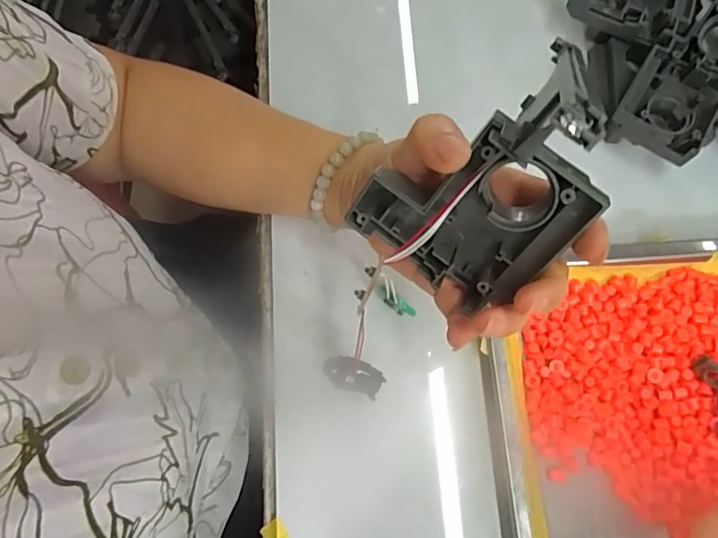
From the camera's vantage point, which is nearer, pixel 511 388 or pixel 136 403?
pixel 136 403

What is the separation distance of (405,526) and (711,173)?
12.91 inches

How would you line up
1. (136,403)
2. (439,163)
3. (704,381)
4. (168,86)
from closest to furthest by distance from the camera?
(439,163)
(136,403)
(704,381)
(168,86)

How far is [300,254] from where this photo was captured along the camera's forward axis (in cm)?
34.9

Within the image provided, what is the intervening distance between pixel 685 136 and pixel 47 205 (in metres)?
0.365

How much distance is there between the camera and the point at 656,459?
0.301 meters

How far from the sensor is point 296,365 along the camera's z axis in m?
0.332

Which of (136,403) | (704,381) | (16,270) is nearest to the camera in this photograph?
(16,270)

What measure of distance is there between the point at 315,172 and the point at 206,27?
0.381 meters

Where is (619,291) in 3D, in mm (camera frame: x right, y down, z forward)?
(169, 15, 331)

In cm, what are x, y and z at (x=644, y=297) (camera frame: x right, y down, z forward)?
(18.4, 1.9, 32.8)

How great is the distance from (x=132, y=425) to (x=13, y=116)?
16.3 cm

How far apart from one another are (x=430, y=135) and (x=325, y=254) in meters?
0.157

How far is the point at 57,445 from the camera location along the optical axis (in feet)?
0.727

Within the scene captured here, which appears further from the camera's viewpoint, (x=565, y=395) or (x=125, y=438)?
(x=565, y=395)

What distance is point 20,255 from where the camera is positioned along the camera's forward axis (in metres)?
0.228

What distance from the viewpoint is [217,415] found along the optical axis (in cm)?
32.6

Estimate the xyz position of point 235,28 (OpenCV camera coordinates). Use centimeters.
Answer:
(-13.5, -26.5, 58.0)

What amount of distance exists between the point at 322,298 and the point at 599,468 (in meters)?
0.199

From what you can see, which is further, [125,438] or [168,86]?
[168,86]

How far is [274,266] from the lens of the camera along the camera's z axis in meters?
0.350

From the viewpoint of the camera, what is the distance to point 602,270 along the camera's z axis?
0.333 metres

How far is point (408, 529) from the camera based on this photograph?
311mm
